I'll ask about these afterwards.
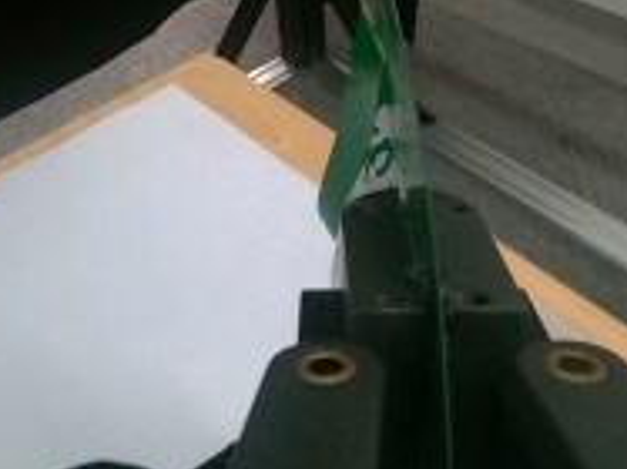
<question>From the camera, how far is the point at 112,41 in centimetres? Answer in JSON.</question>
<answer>{"answer_cm": 141.3}</answer>
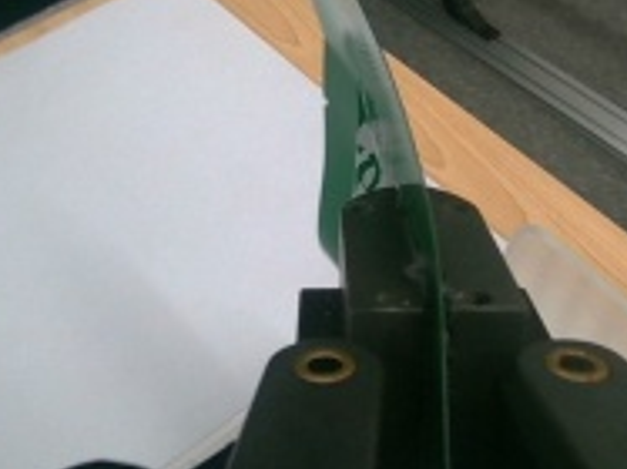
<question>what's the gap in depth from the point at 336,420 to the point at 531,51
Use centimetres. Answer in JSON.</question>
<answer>{"answer_cm": 131.0}</answer>
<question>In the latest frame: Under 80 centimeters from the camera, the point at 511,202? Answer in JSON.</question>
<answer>{"answer": true}</answer>
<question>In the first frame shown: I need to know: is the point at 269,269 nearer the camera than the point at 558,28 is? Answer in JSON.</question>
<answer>{"answer": true}</answer>
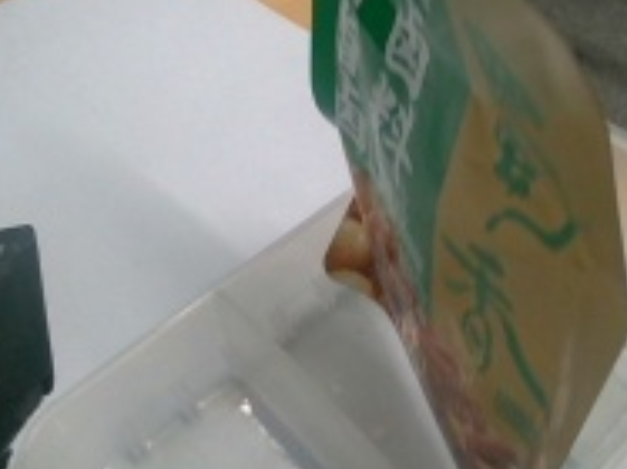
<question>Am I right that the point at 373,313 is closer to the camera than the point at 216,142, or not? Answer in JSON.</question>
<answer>{"answer": true}</answer>
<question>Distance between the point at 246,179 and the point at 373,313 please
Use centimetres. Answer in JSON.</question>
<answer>{"answer_cm": 10.6}</answer>
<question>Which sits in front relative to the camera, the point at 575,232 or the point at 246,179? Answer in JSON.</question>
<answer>{"answer": "point at 575,232"}</answer>
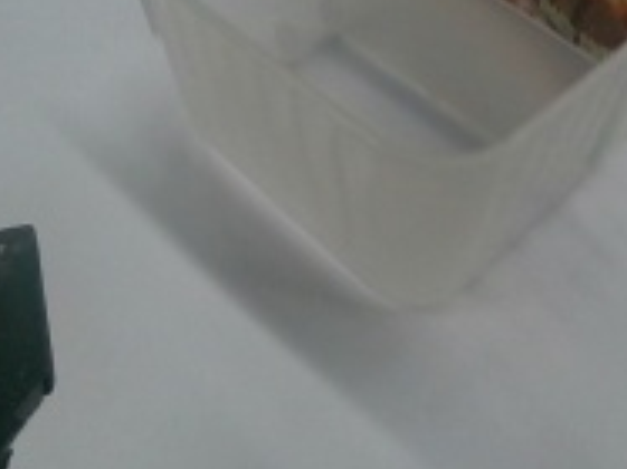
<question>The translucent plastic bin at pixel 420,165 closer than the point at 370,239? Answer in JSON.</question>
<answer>{"answer": true}</answer>
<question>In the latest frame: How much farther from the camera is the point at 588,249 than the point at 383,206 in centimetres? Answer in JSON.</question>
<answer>{"answer_cm": 6.4}</answer>
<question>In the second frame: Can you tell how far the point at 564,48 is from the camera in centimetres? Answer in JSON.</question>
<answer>{"answer_cm": 137.6}</answer>
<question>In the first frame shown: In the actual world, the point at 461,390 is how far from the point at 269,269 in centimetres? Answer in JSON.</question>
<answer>{"answer_cm": 40.7}</answer>
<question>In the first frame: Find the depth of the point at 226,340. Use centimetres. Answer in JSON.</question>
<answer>{"answer_cm": 45.0}</answer>
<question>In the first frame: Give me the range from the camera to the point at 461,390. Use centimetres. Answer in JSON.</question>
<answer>{"answer_cm": 8.0}</answer>
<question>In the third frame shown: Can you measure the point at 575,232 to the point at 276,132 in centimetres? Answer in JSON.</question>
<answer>{"answer_cm": 30.1}</answer>
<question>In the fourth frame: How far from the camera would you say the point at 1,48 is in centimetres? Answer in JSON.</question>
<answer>{"answer_cm": 32.4}</answer>
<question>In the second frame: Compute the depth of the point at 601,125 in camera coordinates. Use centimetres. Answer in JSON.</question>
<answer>{"answer_cm": 124.7}</answer>
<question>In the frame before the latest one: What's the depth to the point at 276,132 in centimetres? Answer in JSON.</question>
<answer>{"answer_cm": 40.4}</answer>
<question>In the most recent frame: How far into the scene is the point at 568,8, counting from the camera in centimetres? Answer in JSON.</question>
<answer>{"answer_cm": 24.3}</answer>
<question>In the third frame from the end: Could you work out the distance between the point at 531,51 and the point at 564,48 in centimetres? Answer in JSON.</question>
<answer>{"answer_cm": 6.7}</answer>
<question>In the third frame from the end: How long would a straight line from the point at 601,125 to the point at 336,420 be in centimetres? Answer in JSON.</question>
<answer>{"answer_cm": 130.0}</answer>
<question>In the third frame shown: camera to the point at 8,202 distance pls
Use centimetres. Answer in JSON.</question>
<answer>{"answer_cm": 38.3}</answer>
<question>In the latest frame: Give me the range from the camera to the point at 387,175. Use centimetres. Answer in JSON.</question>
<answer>{"answer_cm": 17.7}</answer>
